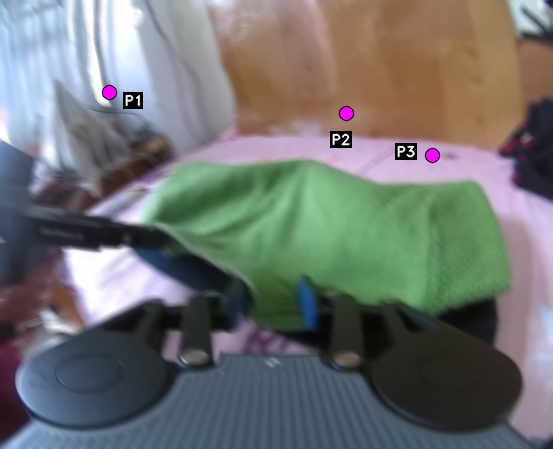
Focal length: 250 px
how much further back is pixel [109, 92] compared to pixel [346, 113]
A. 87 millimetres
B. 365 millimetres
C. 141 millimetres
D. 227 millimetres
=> B. 365 millimetres
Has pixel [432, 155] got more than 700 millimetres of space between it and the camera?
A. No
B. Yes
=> A. No
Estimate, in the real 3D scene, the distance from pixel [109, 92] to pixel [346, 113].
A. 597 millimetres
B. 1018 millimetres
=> B. 1018 millimetres
